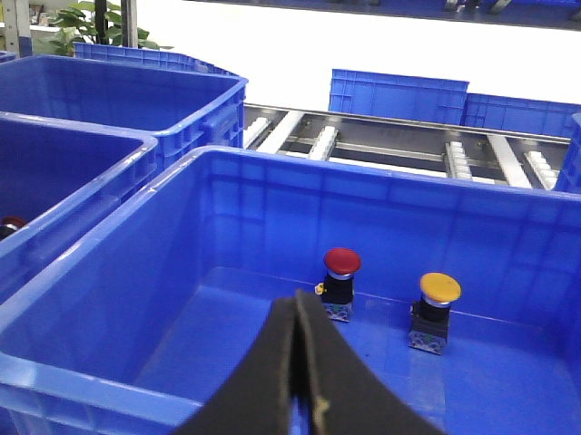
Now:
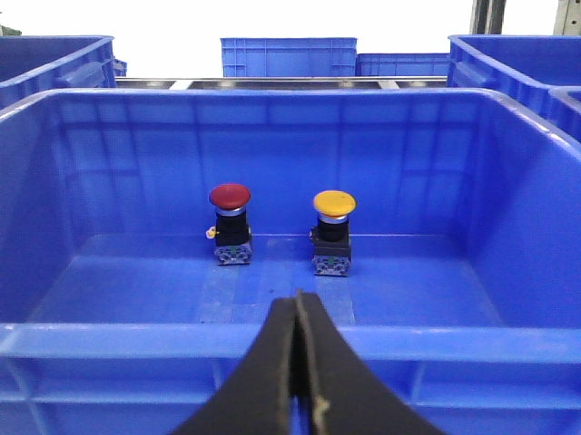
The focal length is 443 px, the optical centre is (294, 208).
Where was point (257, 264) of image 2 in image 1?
[355, 323]
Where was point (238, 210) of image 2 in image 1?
[347, 275]
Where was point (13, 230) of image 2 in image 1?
[165, 267]
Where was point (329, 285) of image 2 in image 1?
[422, 359]
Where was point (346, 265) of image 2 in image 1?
[441, 345]
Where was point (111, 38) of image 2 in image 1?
[246, 81]
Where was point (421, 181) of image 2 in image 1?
[528, 275]
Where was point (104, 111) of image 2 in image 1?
[246, 170]
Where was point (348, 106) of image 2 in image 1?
[466, 196]
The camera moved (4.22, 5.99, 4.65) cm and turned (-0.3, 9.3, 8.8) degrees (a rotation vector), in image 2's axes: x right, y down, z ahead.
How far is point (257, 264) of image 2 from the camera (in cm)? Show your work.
In image 1: (355, 323)
Lens distortion: small
Without the rotation = (355, 323) rotated by (0.3, -9.3, -8.8) degrees = (299, 314)
Shift in y = 314 − 264 = 50 px
Pixels from centre = 314 − 208 = 106 px
Depth = (focal length × move down − pixels from centre × move ahead) / shift = (443 × 5.99 − 106 × 4.65) / 50 = (2653.57 − 492.9) / 50 = 2160.67 / 50 = 43.2 cm
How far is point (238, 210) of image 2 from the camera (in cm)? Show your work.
In image 1: (347, 275)
Lens distortion: small
Without the rotation = (347, 275) rotated by (0.3, -9.3, -8.8) degrees = (284, 269)
Shift in y = 269 − 210 = 59 px
Pixels from centre = 269 − 208 = 61 px
Depth = (focal length × move down − pixels from centre × move ahead) / shift = (443 × 5.99 − 61 × 4.65) / 59 = (2653.57 − 283.65) / 59 = 2369.92 / 59 = 40.2 cm
